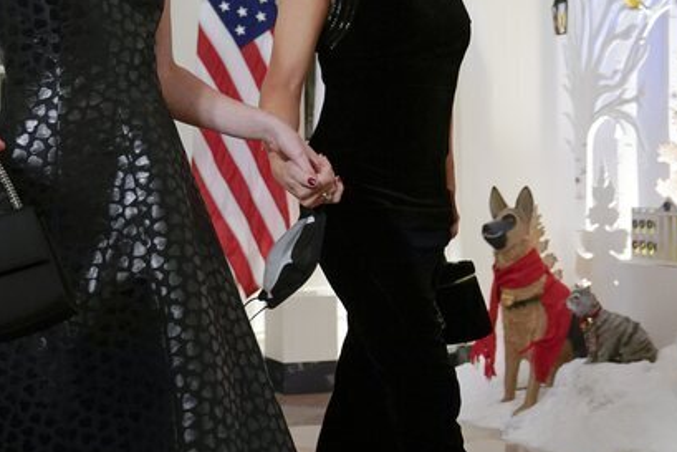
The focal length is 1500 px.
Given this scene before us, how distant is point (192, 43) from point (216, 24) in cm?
60

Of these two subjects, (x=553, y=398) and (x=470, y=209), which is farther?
(x=470, y=209)

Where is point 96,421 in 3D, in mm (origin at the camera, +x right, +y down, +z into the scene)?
(-306, 247, 1910)

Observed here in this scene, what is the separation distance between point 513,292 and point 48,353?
371 centimetres

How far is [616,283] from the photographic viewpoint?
561 centimetres

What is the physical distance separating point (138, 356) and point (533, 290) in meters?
3.66

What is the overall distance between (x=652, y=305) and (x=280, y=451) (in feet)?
11.9

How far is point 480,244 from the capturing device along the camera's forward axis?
6699 millimetres

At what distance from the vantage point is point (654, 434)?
186 inches

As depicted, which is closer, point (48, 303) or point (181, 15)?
point (48, 303)

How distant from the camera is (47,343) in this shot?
191 cm

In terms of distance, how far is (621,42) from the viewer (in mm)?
6474

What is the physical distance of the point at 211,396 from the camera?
1.93 meters

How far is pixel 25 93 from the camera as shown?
6.53 ft

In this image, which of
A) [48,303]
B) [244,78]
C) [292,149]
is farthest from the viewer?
[244,78]

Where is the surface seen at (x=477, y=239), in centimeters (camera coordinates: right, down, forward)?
(62, 6, 672)

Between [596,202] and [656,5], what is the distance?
0.84 m

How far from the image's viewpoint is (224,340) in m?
1.99

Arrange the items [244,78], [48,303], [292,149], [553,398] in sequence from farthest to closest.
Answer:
[244,78] > [553,398] > [292,149] > [48,303]

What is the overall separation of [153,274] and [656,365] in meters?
3.60

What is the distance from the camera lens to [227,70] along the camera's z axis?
636cm

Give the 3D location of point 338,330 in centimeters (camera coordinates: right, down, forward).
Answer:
(0, 47, 688)

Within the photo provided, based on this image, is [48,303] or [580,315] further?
[580,315]
